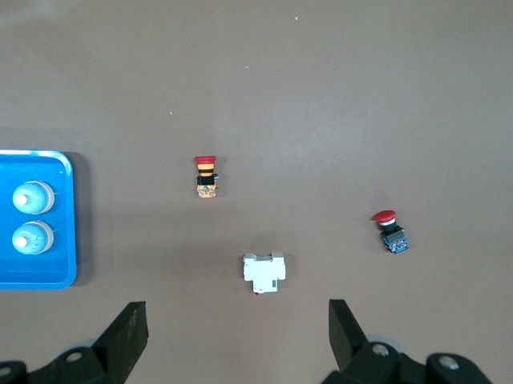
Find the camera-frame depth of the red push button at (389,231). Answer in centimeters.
58.5 cm, roughly.
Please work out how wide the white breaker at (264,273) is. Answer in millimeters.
Around 79 mm across.
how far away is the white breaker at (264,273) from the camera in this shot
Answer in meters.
Depth: 0.579 m.
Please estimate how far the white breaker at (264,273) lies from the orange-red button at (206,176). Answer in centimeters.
21.0 cm or so.
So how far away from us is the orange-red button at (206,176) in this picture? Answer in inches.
Somewhere near 22.5 in.
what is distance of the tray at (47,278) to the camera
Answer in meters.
About 0.602 m from the camera.
